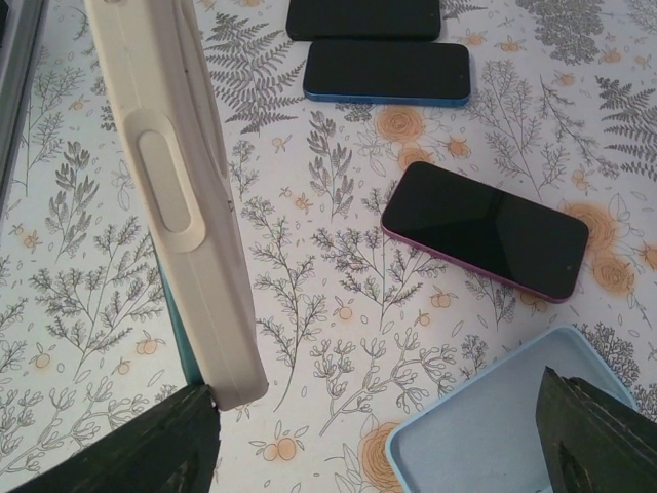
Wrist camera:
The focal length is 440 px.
1. Assuming x increases rightward, does the beige case near 145,30 have a smaller x-coordinate than the image's centre pixel?
yes
2. If I push the beige case near 145,30 from its right side, will it move toward the centre or away from the centre of the photo?
away from the centre
